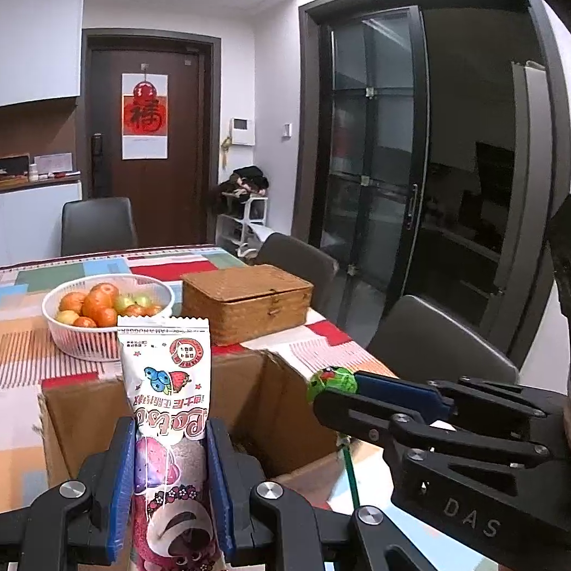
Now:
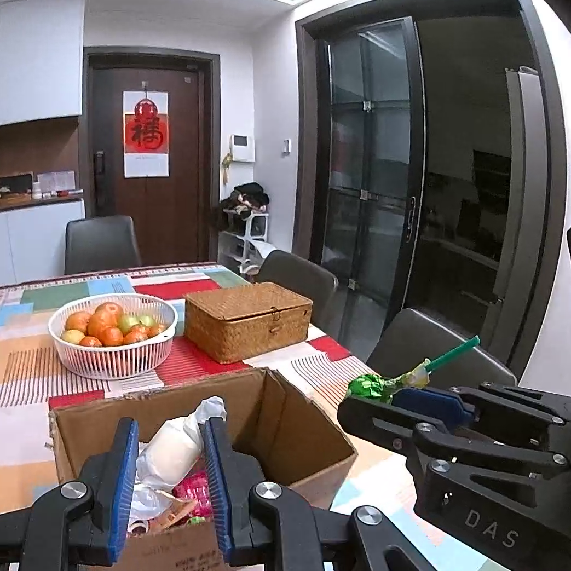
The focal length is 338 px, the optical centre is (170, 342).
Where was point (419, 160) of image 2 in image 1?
[422, 149]
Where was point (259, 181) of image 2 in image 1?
[258, 165]
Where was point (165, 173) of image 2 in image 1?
[163, 155]
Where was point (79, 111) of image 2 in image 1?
[76, 93]
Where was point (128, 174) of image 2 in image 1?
[126, 156]
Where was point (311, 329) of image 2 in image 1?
[310, 313]
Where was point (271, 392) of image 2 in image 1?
[271, 375]
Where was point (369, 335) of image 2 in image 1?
[368, 321]
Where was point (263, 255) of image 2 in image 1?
[262, 238]
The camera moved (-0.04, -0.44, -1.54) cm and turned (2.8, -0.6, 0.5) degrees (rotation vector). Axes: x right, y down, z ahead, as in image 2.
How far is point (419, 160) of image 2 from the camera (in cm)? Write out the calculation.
In image 1: (422, 149)
Lens distortion: too large to triangulate
Depth ≈ 102.3 cm
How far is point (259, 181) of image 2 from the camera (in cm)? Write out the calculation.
In image 1: (258, 165)
Lens distortion: too large to triangulate
Depth ≈ 222.2 cm
